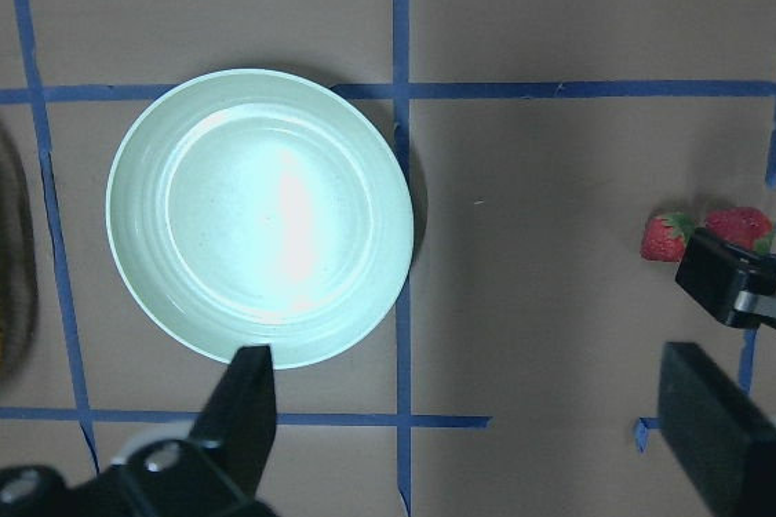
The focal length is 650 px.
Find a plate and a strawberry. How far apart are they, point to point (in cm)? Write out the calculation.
Plate: pixel (259, 221), depth: about 42.7 cm
Strawberry: pixel (666, 233), depth: about 39.6 cm
Difference across the image: about 25.7 cm
Depth difference = 42.7 - 39.6 = 3.1 cm
Straight-line distance = sqrt(difference across the image^2 + depth difference^2) = sqrt(25.7^2 + 3.1^2) = 25.9 cm
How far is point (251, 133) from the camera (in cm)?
41.1
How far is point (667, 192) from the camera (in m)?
0.416
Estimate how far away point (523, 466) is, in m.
0.472
